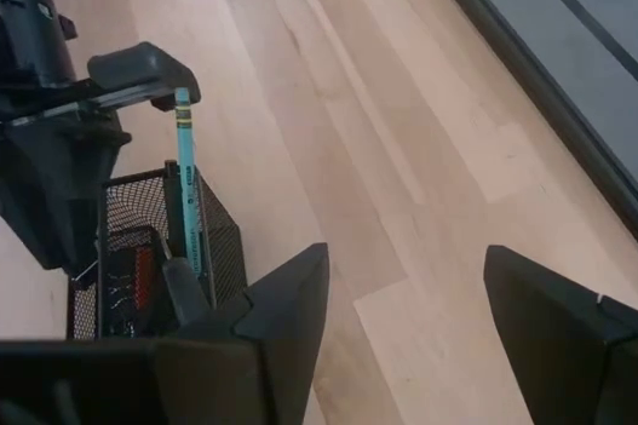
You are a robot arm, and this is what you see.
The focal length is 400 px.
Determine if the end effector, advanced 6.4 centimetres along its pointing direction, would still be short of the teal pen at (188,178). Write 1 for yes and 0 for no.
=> 1
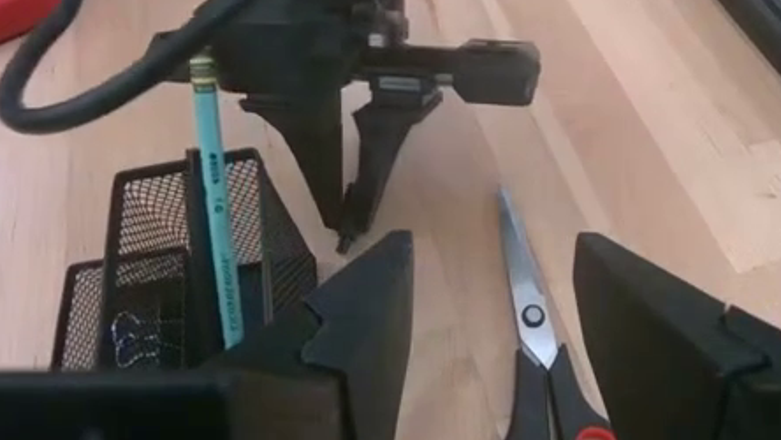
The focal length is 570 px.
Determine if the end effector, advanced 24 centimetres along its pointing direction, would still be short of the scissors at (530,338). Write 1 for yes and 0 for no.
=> 0
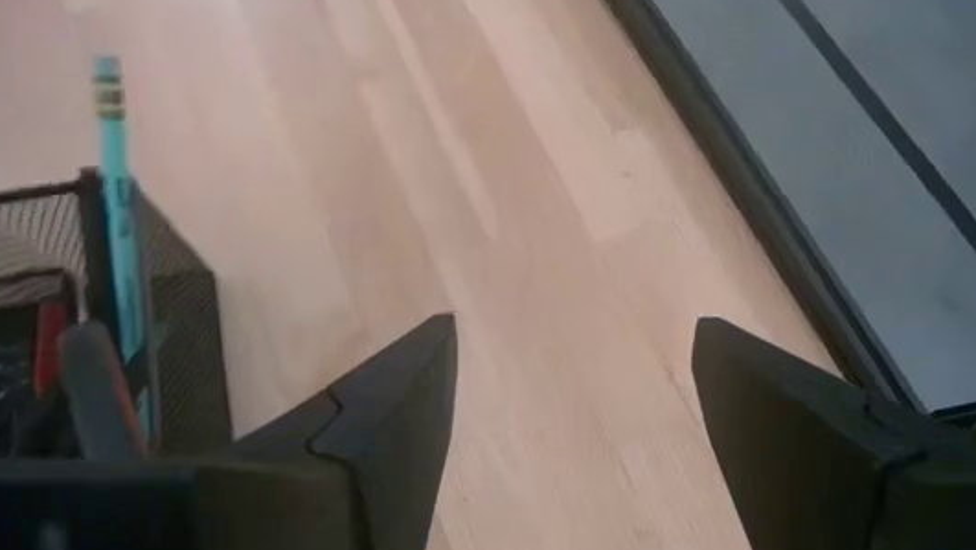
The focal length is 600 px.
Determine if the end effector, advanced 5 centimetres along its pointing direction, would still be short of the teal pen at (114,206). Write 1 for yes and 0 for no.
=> 1
